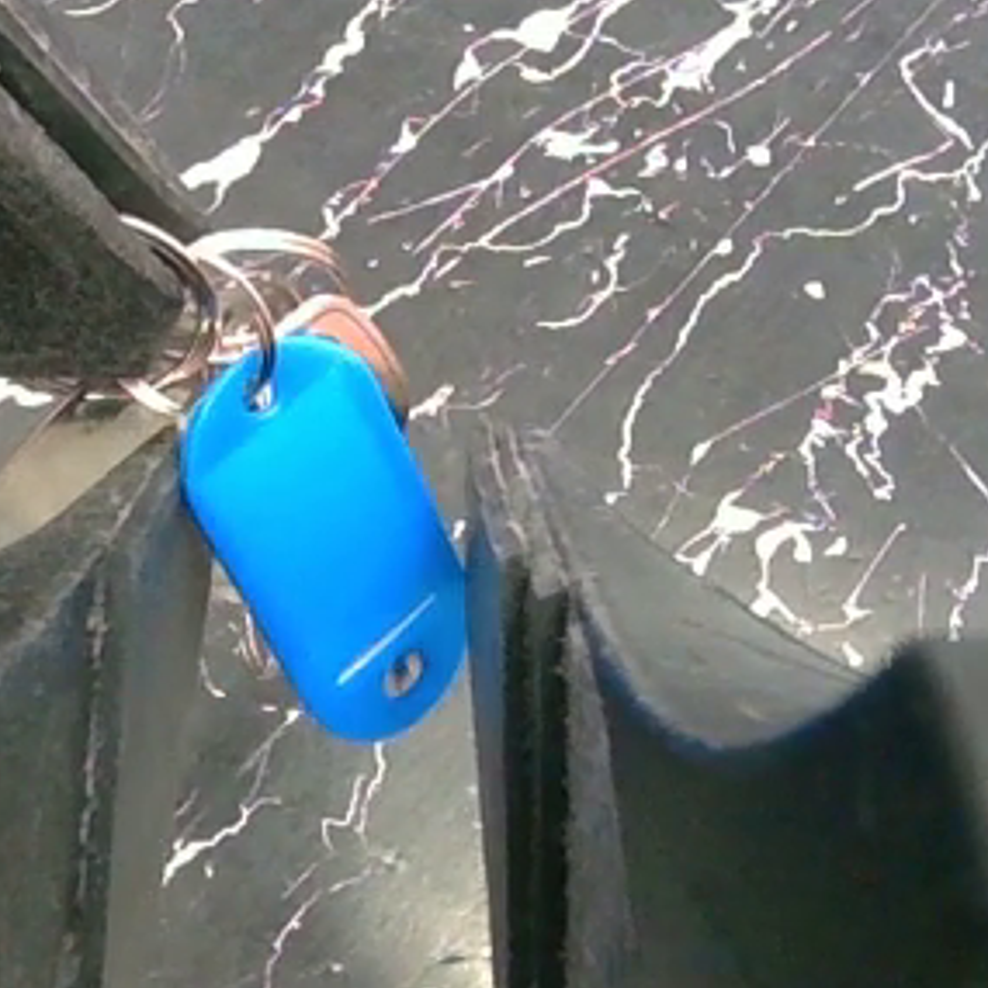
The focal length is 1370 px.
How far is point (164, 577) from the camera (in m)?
0.119
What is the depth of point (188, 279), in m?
0.121
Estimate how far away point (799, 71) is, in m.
0.413
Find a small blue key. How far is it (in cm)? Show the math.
Pixel: (306, 480)
Edges: (237, 586), (426, 492)
Size in pixels = sqrt((426 - 237)**2 + (586 - 492)**2) = 211 px
Physical size ~ 2.1 cm
Depth = focal length * physical size / size in pixels = 1370 * 2.1 / 211 = 13.6 cm
